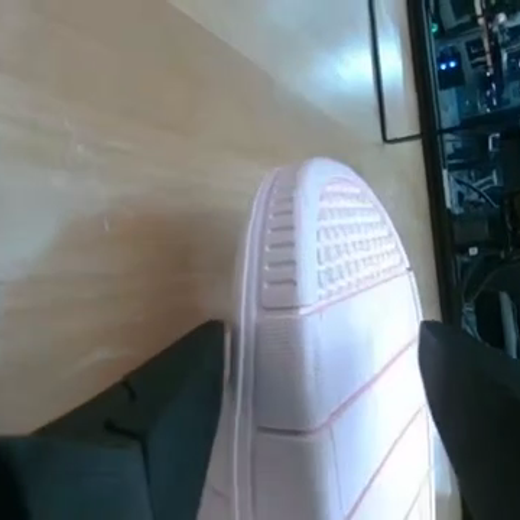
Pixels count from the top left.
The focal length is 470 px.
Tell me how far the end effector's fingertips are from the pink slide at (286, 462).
around 2.9 centimetres
